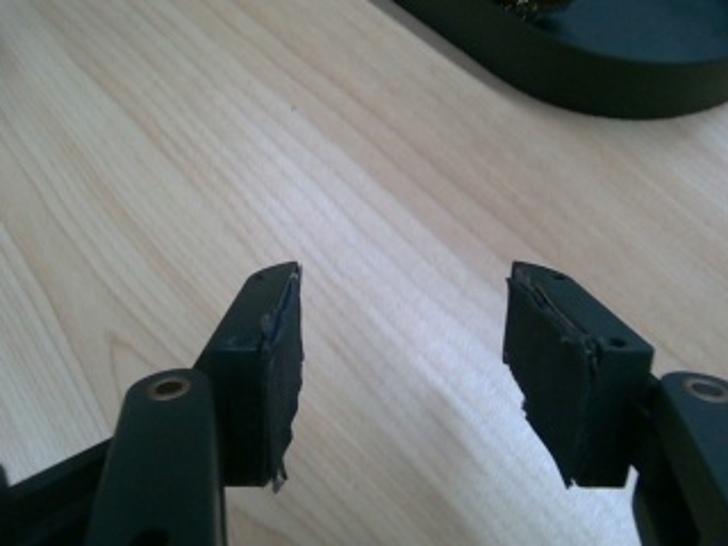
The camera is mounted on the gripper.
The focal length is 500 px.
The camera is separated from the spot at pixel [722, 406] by 6 cm.
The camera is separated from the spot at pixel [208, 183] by 20 cm.
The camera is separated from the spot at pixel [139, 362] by 17 cm.
